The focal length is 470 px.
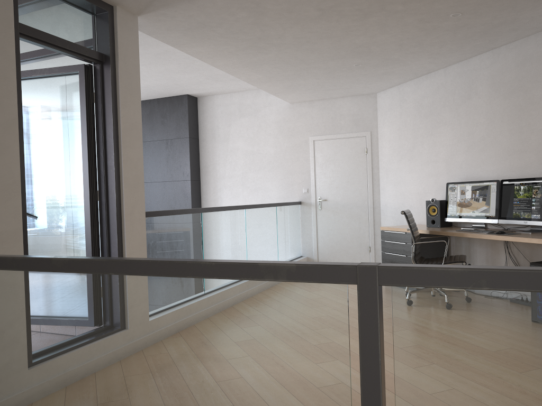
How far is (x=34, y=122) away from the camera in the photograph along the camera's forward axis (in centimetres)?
372

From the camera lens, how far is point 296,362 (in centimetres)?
129

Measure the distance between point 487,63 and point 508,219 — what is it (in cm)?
174

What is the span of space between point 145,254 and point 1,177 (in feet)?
4.56

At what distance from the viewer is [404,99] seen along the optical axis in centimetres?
651

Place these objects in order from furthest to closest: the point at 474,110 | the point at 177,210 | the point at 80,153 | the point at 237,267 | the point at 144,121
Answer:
the point at 144,121 → the point at 474,110 → the point at 177,210 → the point at 80,153 → the point at 237,267

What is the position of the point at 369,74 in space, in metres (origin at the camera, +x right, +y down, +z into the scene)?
(1.24, -1.63, 5.94)

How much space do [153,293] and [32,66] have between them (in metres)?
3.41

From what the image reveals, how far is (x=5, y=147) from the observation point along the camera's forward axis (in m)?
2.71

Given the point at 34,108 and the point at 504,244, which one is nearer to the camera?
the point at 34,108

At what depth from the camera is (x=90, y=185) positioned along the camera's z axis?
3581 millimetres

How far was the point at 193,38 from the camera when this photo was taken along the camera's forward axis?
4412 mm

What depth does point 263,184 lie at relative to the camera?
25.8 ft

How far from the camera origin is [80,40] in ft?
11.4

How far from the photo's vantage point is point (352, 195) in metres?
7.28

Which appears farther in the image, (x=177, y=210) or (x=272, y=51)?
(x=272, y=51)

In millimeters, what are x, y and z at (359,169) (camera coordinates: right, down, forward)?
(1364, -509, 7222)

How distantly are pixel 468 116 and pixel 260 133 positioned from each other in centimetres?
347

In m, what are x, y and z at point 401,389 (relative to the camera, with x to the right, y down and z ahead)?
(0.33, 0.47, 1.18)

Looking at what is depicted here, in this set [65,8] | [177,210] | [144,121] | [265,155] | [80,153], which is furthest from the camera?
[144,121]

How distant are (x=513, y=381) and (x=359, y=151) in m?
6.30

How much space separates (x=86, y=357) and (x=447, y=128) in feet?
17.1

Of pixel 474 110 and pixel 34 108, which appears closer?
pixel 34 108
